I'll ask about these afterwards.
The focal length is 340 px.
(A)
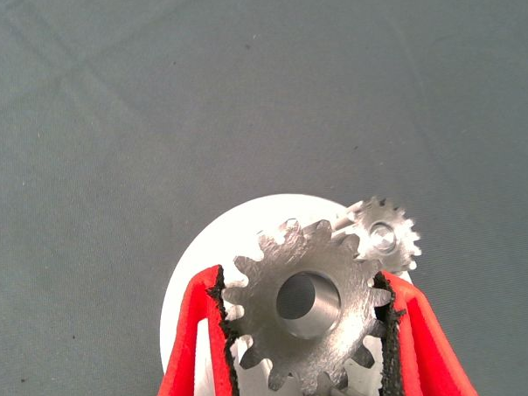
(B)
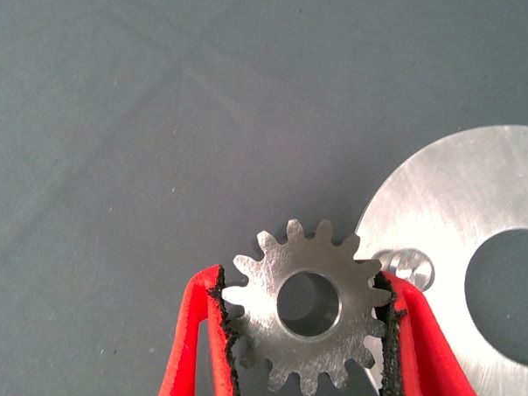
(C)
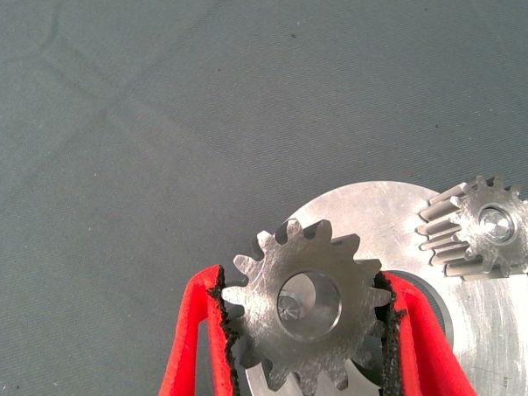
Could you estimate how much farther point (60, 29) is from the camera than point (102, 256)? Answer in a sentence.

The depth offset of point (60, 29) relative to point (102, 256) is 3.1 cm.

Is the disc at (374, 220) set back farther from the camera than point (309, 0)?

no

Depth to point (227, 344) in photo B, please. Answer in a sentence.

Point (227, 344) in photo B lies at roughly 7.4 cm from the camera.

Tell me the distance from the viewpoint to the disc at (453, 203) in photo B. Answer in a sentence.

The disc at (453, 203) in photo B is at a depth of 13.7 cm.

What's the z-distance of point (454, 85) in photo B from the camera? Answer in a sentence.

The range from the camera to point (454, 85) in photo B is 15.2 cm.

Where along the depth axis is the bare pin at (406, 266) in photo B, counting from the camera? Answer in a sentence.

The range from the camera to the bare pin at (406, 266) in photo B is 13.4 cm.

